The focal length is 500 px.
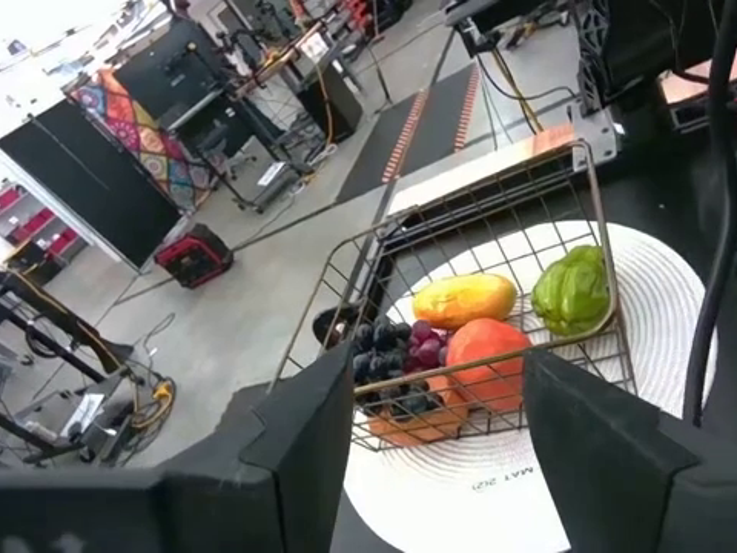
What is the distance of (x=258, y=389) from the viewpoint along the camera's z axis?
2.362 metres

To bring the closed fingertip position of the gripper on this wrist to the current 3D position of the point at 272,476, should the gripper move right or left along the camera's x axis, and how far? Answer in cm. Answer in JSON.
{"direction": "left", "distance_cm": 2.7}

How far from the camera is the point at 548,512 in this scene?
1.095 ft

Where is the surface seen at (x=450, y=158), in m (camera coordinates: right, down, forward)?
(0.480, -0.682, 2.875)

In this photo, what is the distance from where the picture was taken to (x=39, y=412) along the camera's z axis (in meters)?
3.581

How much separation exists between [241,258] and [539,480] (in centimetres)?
361.3

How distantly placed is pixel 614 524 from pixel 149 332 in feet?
13.531

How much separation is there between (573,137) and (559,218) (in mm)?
147

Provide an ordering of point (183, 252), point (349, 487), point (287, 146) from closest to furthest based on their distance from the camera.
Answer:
point (349, 487) → point (183, 252) → point (287, 146)

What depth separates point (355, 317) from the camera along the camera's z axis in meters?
0.626

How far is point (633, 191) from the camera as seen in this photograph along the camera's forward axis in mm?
513

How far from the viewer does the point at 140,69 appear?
3.727 m

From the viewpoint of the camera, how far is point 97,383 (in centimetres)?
329.9

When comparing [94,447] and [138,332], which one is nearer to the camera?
[94,447]

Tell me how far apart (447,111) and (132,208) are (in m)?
3.135

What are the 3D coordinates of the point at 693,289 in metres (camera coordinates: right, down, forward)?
(0.263, 0.011, 0.387)

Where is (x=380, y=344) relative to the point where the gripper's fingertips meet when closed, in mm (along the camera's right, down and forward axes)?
(-5, 42, 347)

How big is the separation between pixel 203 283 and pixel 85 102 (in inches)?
86.15

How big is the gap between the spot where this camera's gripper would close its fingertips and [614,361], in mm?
332

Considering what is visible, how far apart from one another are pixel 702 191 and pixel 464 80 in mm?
3478

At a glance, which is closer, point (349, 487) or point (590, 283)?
point (590, 283)

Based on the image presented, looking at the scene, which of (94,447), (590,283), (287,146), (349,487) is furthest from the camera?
(287,146)

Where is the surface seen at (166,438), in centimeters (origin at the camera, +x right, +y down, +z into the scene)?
(-102.2, 82.3, 256.0)

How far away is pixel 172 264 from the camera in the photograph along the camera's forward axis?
3.763m

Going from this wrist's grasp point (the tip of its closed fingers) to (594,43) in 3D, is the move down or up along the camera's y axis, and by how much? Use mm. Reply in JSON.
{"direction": "up", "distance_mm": 247}

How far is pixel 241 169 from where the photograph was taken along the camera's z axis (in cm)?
503.4

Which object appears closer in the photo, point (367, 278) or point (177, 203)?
point (367, 278)
